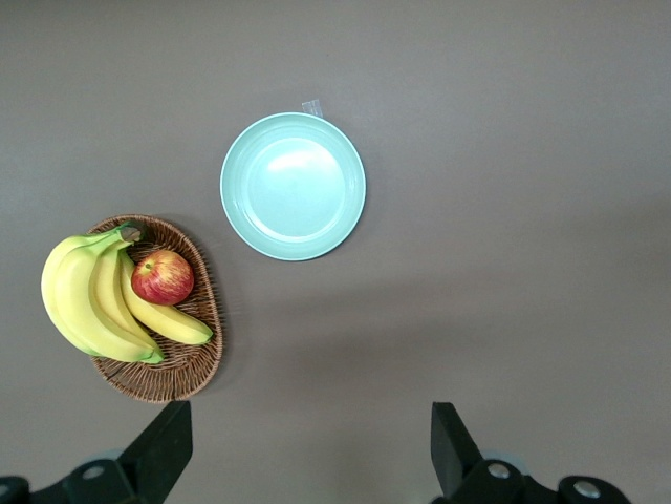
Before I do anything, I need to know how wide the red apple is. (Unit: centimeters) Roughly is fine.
7 cm
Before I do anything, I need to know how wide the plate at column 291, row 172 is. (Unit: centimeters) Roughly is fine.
20 cm
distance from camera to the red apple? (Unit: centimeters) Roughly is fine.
53 cm
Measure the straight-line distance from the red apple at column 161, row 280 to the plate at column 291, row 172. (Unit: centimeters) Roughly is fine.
22 cm
